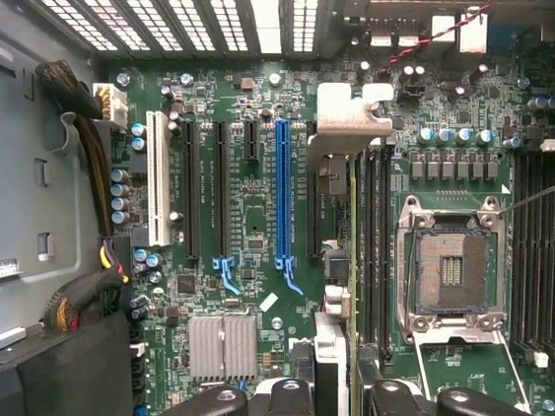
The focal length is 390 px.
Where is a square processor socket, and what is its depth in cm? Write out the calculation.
Location: (452, 256)
Endpoints: (452, 229), (452, 313)
Size in the image = 313 − 229 = 84 px
Physical size ≈ 5.9 cm
Depth = focal length × physical size / size in the image = 390 × 5.9 / 84 = 27.4 cm
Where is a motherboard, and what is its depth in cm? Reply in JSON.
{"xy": [240, 234], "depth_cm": 26.3}
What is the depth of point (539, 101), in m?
0.259
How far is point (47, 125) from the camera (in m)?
0.205
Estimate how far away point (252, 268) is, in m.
0.265
